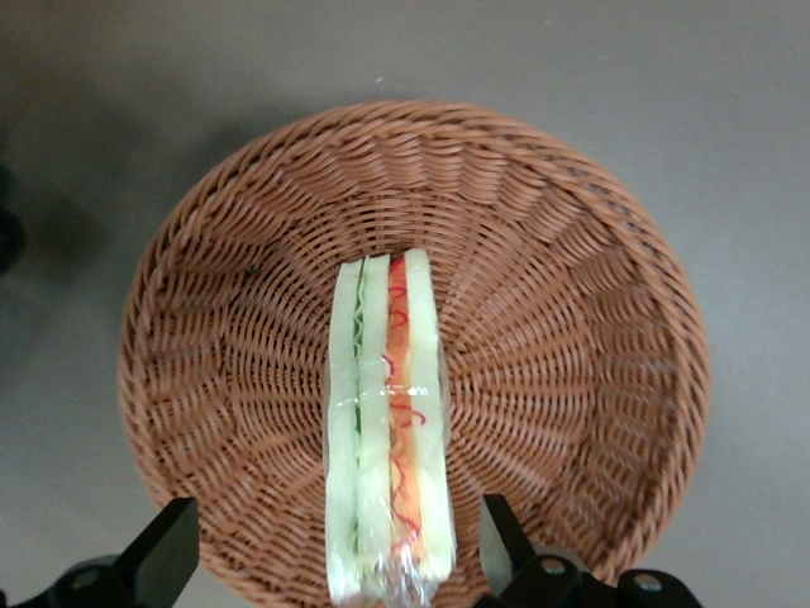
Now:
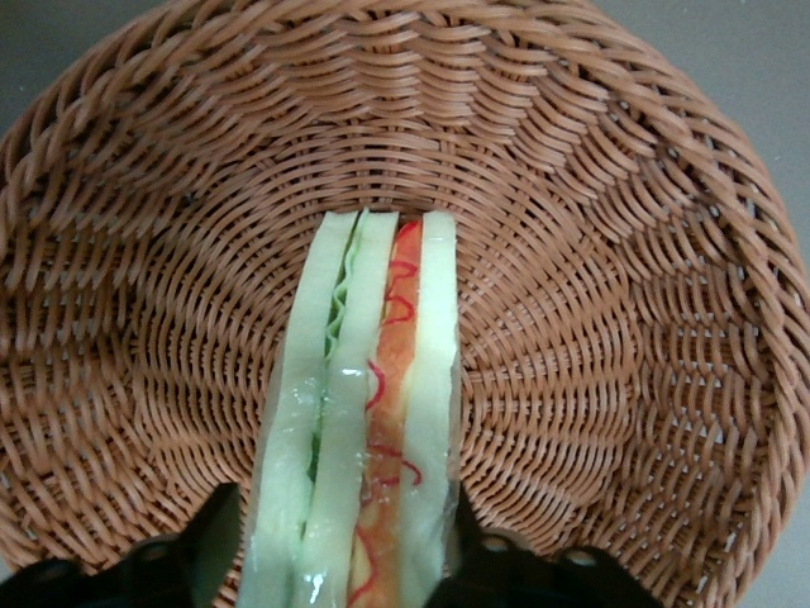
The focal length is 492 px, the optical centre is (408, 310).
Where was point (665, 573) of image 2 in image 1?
[635, 477]
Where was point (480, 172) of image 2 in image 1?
[441, 214]
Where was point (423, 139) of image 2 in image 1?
[398, 200]
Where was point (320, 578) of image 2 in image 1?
[372, 486]
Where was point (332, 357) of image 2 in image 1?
[359, 356]
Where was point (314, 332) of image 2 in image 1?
[346, 343]
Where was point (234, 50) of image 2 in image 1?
[266, 178]
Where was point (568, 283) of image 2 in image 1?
[521, 278]
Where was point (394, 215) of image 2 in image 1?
[386, 257]
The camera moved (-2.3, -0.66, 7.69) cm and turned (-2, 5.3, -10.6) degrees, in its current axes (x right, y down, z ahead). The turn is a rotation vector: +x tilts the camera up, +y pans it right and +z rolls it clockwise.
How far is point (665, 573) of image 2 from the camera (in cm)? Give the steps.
In image 1: (635, 477)
Lens distortion: small
With the camera's turn undone = (635, 477) rotated by (2, -5.3, 10.6) degrees = (549, 486)
Disparity in x = 549 − 665 = -116 px
Pixels from centre = 549 − 408 = 141 px
Depth = (focal length × move right − pixels from centre × move ahead) ÷ disparity = (492 × (-2.3) − 141 × 7.69) ÷ (-116) = (-1131.6 − 1084.29) ÷ (-116) = -2215.89 ÷ (-116) = 19.1 cm
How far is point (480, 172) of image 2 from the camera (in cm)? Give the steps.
In image 1: (441, 214)
Lens distortion: small
With the camera's turn undone = (441, 214) rotated by (2, -5.3, 10.6) degrees = (415, 200)
Disparity in x = 415 − 480 = -65 px
Pixels from centre = 415 − 408 = 7 px
Depth = (focal length × move right − pixels from centre × move ahead) ÷ disparity = (492 × (-2.3) − 7 × 7.69) ÷ (-65) = (-1131.6 − 53.83) ÷ (-65) = -1185.43 ÷ (-65) = 18.2 cm
